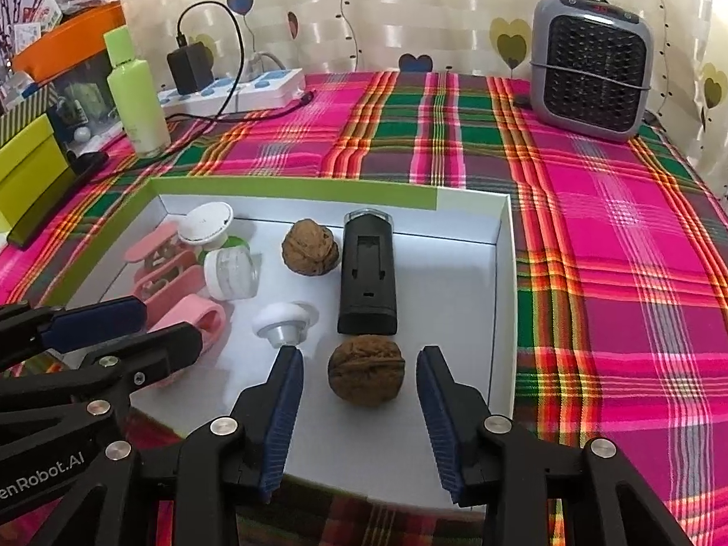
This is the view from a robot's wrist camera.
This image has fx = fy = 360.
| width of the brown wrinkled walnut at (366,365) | 0.03 m. |
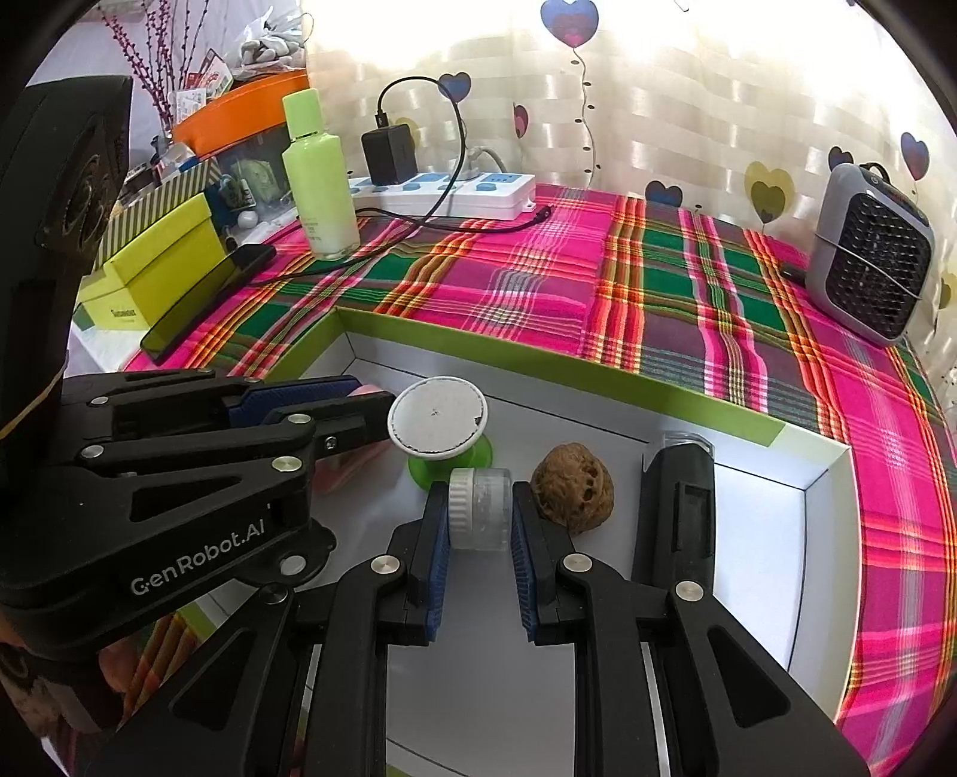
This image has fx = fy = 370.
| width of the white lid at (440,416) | 0.03 m. |
